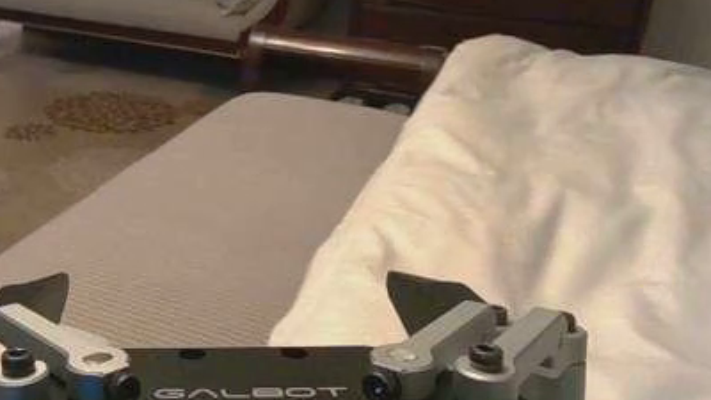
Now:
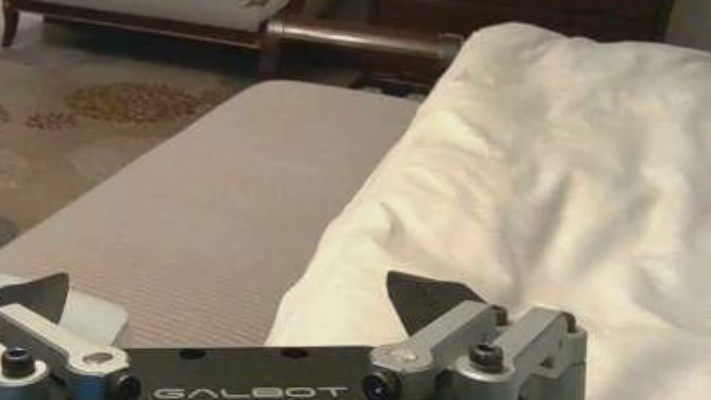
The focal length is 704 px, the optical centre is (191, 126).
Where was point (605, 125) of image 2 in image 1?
[593, 141]
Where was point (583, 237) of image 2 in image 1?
[579, 260]
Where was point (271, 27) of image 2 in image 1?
[252, 38]
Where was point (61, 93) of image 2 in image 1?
[40, 103]
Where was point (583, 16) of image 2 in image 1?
[561, 27]
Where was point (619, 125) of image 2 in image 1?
[607, 140]
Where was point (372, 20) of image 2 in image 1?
[353, 31]
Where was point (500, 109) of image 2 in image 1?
[488, 124]
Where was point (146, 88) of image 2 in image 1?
[126, 98]
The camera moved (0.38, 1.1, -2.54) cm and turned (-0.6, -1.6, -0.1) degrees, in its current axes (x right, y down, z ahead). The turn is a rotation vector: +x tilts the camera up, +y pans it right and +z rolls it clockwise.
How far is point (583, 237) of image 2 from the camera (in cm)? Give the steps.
Same point in image 1: (579, 260)
Lens distortion: small
With the camera's turn undone = (579, 260) rotated by (0.6, 1.6, 0.1) degrees = (604, 255)
Shift in x = 604 − 583 = 21 px
Pixels from centre = 604 − 191 = 413 px
Depth = (focal length × move right − pixels from centre × move ahead) ÷ shift = (704 × 0.38 − 413 × (-2.54)) ÷ 21 = (267.52 − (-1049.02)) ÷ 21 = 1316.54 ÷ 21 = 62.7 cm
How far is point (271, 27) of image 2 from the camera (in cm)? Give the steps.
Same point in image 1: (252, 38)
Lens distortion: small
With the camera's turn undone = (252, 38) rotated by (0.6, 1.6, 0.1) degrees = (272, 30)
Shift in y = 30 − 27 = 3 px, too small to triangulate
Depth by eye ≈ 180.3 cm
